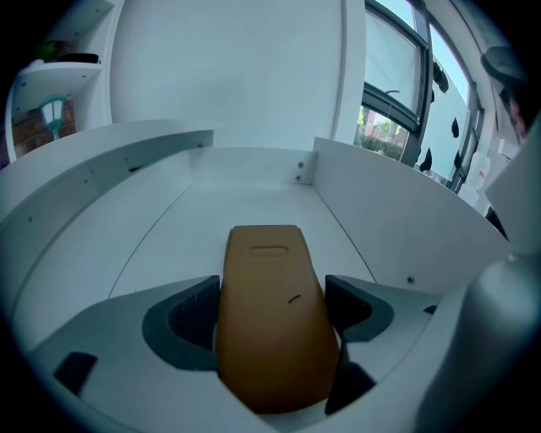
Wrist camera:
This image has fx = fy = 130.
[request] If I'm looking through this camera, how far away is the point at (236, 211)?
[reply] 7.6 inches
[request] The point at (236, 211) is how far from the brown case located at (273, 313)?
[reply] 6.0 inches
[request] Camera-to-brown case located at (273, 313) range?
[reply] 2.6 inches
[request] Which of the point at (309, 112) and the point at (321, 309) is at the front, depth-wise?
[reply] the point at (321, 309)
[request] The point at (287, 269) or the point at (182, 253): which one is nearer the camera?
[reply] the point at (287, 269)
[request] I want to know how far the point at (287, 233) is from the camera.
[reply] 4.5 inches
